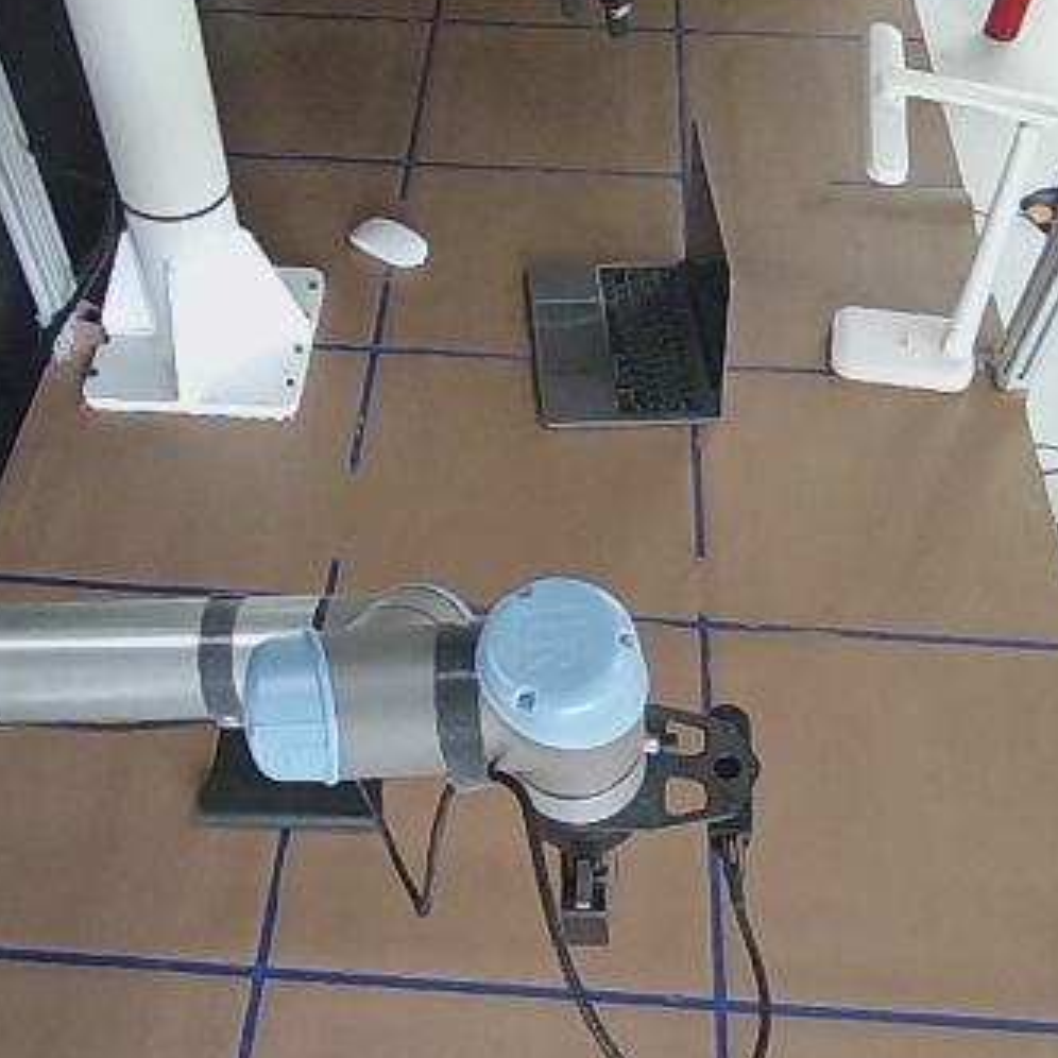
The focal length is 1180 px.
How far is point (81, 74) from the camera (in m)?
1.179
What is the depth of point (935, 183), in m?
1.693
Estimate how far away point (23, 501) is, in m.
1.337
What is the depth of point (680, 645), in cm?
122.6
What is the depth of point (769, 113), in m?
1.800
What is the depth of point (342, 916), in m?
1.056
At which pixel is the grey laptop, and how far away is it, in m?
(648, 339), 1.495 m
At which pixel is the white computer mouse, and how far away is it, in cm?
(396, 243), 157.0 cm
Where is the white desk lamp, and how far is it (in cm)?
(868, 348), 145.4 cm
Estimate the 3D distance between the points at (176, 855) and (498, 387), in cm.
69.5
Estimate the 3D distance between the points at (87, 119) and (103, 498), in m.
0.396
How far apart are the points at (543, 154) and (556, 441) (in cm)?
58.3
